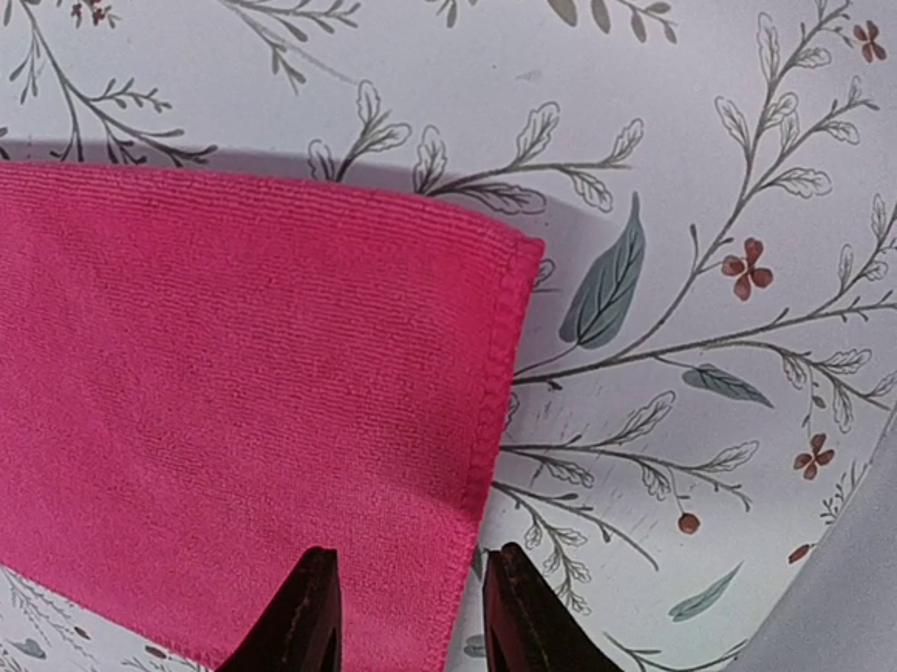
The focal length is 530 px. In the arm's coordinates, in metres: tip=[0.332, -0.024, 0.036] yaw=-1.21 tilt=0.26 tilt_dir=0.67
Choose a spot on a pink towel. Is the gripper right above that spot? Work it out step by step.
Pink towel: pixel (183, 379)
Where the gripper would land: (419, 497)
Gap right in the image ~ -0.056 m
Gap up in the image ~ 0.029 m
Image right, in the arm's axes = (cos(yaw), sin(yaw)) = (cos(-1.21), sin(-1.21)) = (0.353, -0.936)
Image up, in the arm's axes = (-sin(yaw), cos(yaw)) = (0.936, 0.353)
Move = gap right * image right + gap up * image up = -0.056 * (0.353, -0.936) + 0.029 * (0.936, 0.353) = (0.007, 0.063) m
Target = tip + move = (0.332, -0.024) + (0.007, 0.063) = (0.339, 0.039) m
Length of the move = sqrt(0.007**2 + 0.063**2) = 0.063 m
Lined up (within 0.02 m)? 0.063 >= 0.02, so no
